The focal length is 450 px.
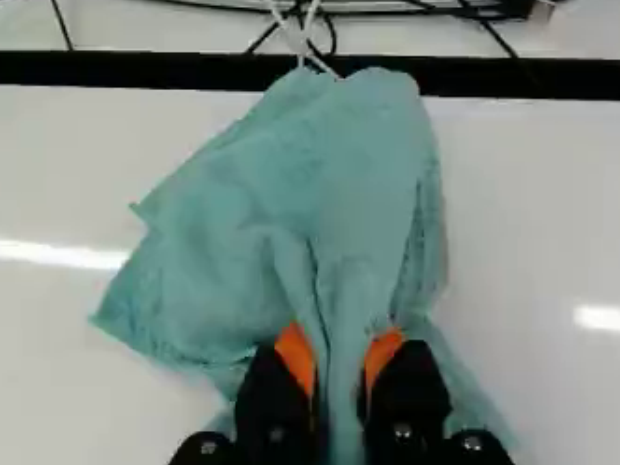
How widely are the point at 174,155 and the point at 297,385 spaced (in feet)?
0.617

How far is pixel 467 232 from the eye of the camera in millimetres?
223

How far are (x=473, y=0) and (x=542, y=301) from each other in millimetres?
192

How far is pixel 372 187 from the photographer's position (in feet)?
0.543

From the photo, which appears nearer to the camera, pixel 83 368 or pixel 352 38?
pixel 83 368

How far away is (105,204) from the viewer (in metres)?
0.262

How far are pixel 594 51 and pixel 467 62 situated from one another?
0.075 meters

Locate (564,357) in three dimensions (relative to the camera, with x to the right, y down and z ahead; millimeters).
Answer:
(114, 56, 189)

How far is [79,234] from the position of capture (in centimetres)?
25.5

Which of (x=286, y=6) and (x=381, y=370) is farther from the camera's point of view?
(x=286, y=6)

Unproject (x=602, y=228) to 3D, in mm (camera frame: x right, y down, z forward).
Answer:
(146, -2, 214)

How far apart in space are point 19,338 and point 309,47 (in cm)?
23.2

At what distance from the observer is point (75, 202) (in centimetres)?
26.6

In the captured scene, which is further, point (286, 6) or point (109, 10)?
point (109, 10)

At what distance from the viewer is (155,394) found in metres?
0.208

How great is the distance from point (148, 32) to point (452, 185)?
0.231 meters

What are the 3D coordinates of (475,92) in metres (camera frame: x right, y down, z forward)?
(0.104, -0.088, 0.279)

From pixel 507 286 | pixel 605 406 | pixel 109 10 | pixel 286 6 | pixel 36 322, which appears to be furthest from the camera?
pixel 109 10

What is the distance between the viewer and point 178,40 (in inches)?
12.20

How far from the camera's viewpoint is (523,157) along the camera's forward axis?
0.239 metres

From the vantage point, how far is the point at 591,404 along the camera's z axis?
179 mm

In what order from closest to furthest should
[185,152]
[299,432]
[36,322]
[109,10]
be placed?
[299,432] < [36,322] < [185,152] < [109,10]

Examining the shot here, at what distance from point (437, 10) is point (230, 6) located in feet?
0.451
